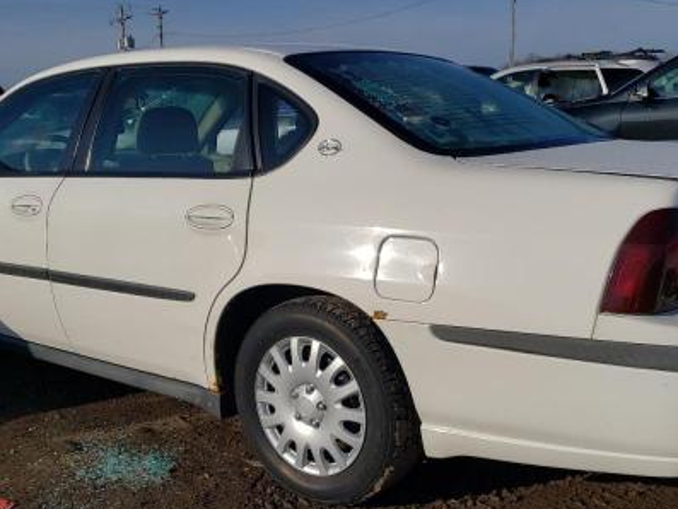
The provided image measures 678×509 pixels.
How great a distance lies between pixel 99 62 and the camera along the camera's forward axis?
13.3 ft

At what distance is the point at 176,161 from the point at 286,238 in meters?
0.72

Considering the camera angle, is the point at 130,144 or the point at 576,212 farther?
the point at 130,144

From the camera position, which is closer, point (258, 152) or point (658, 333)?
point (658, 333)

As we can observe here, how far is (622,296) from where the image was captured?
8.26 feet

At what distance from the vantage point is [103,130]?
3.88m

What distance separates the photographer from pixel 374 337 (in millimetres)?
2928

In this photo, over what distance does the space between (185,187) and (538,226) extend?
1.39m

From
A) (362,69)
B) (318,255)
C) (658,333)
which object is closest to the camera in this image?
(658,333)

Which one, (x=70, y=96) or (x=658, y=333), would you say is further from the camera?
(x=70, y=96)

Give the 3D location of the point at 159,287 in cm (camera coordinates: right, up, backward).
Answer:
(-67, -12, -349)

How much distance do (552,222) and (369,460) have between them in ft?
3.22

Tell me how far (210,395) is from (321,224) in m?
0.87

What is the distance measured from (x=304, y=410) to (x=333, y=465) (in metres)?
0.21

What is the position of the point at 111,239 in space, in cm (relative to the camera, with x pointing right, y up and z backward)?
(-88, 6, -363)

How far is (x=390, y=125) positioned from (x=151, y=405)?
192 centimetres

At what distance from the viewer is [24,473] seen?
359 cm

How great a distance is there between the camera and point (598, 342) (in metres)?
2.53

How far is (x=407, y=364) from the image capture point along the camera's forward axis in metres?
2.87

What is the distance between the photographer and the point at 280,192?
124 inches

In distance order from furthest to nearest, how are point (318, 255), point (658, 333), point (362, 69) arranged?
point (362, 69)
point (318, 255)
point (658, 333)

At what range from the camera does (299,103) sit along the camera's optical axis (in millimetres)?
3269

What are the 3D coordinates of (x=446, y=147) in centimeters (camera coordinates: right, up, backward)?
(35, 35, -309)
